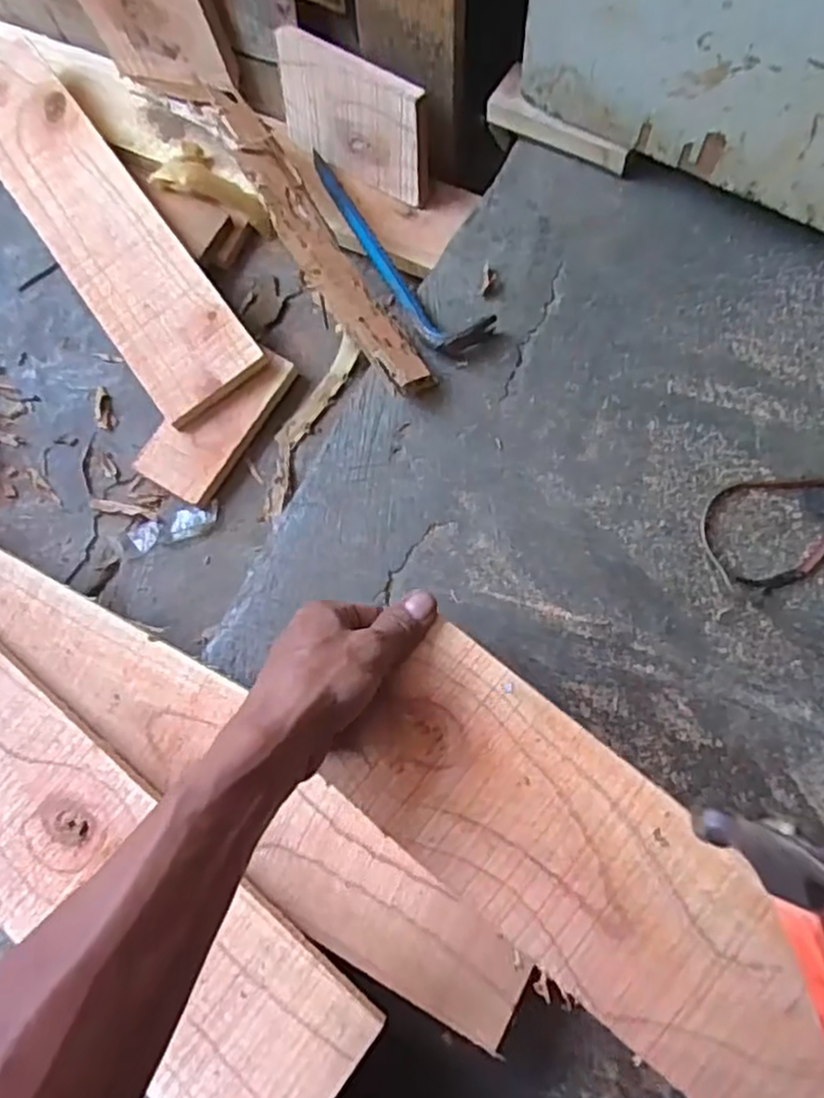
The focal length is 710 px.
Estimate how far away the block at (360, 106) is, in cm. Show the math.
Edges: (278, 27), (420, 206)
Actual size ≈ 23.7 cm
Apparent size = √((420 − 278)² + (206 − 27)²) = 228 px
Depth = focal length × actual size / apparent size = 710 × 23.7 / 228 = 73.8 cm
